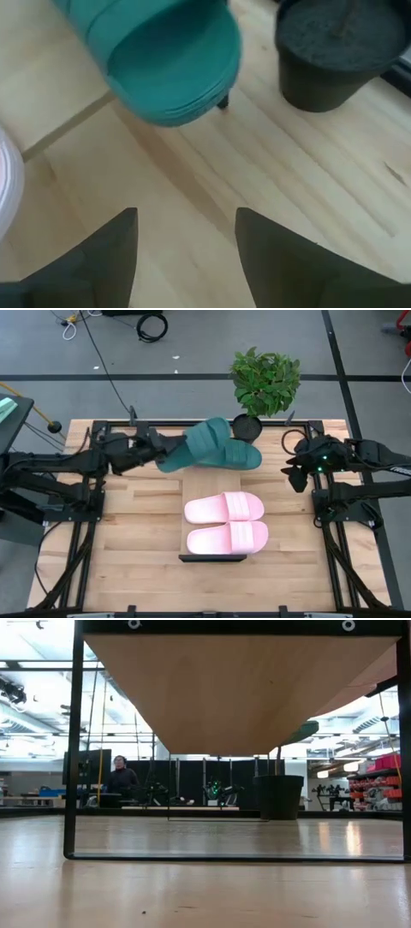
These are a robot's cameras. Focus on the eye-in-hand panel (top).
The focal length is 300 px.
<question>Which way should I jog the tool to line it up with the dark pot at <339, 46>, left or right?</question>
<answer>I'd say right.</answer>
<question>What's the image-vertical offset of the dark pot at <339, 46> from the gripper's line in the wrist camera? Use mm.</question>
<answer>66 mm up.</answer>
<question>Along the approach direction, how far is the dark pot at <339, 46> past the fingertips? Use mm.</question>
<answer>Roughly 208 mm ahead of the tips.</answer>
